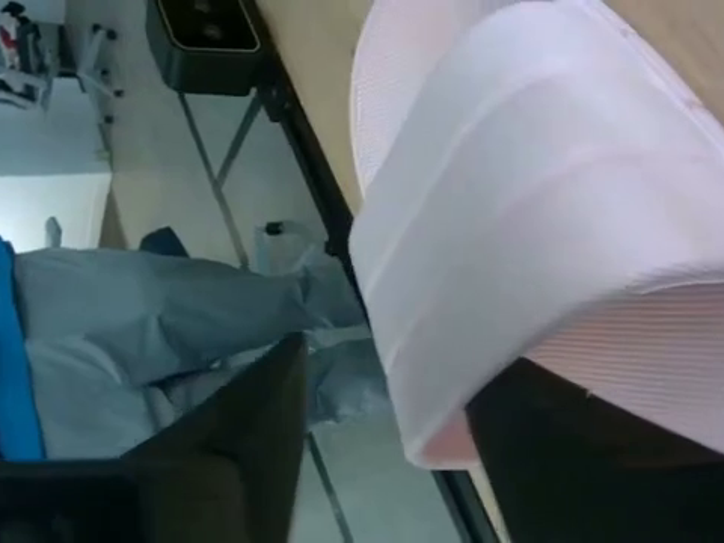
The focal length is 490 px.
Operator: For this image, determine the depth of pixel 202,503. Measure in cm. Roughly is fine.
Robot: 4cm
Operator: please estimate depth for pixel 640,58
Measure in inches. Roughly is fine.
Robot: 4in
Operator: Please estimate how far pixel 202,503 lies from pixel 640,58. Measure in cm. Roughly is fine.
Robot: 12cm
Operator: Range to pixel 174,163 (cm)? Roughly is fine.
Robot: 270cm
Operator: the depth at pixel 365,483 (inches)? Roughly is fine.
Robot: 65in
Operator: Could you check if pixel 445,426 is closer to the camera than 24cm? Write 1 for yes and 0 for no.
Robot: 1
